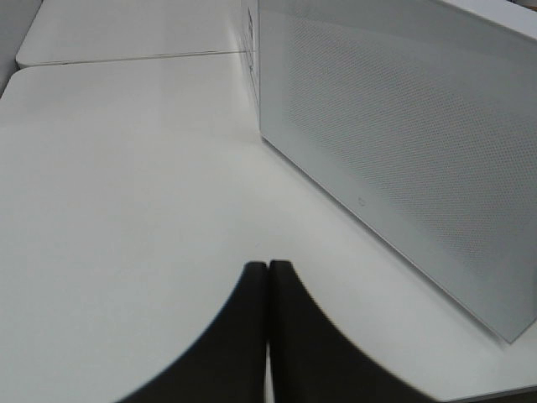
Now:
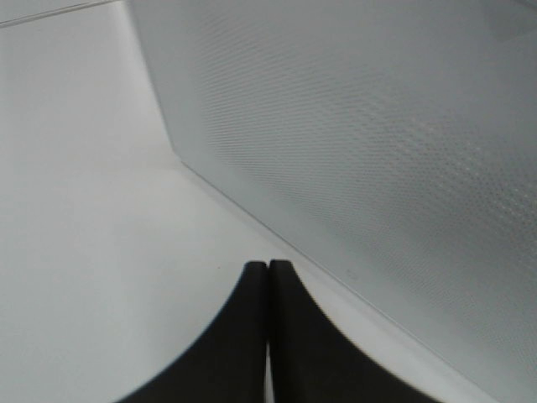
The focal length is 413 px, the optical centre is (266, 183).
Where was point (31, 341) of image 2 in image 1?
[169, 198]
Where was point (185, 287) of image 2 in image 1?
[266, 193]
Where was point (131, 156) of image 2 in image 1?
[249, 122]
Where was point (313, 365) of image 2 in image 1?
on the gripper
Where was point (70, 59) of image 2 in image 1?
[224, 67]
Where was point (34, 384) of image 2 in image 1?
[166, 218]
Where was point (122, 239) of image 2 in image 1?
[234, 162]
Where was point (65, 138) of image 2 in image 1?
[212, 105]
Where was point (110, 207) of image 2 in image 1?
[230, 145]
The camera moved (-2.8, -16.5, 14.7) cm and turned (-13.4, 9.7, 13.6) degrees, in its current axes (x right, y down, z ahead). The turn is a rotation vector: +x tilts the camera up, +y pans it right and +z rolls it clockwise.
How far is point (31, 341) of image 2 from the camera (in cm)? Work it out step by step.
Match in image 1: (169, 198)
Lens distortion: small
With the camera's turn undone = (169, 198) rotated by (13.4, -9.7, -13.6) degrees = (85, 132)
Parallax in y = 132 - 341 = -209 px
Pixels from centre = 132 - 183 = -51 px
Depth = (focal length * move down - pixels from centre * move ahead) / parallax = (413 * (-16.5) - (-51) * 14.7) / (-209) = (-6814.5 - (-749.7)) / (-209) = -6064.8 / (-209) = 29.0 cm
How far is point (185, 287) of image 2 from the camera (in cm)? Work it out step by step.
Match in image 1: (266, 193)
Lens distortion: small
With the camera's turn undone = (266, 193) rotated by (13.4, -9.7, -13.6) degrees = (186, 103)
Parallax in y = 103 - 287 = -184 px
Pixels from centre = 103 - 183 = -80 px
Depth = (focal length * move down - pixels from centre * move ahead) / parallax = (413 * (-16.5) - (-80) * 14.7) / (-184) = (-6814.5 - (-1176)) / (-184) = -5638.5 / (-184) = 30.6 cm
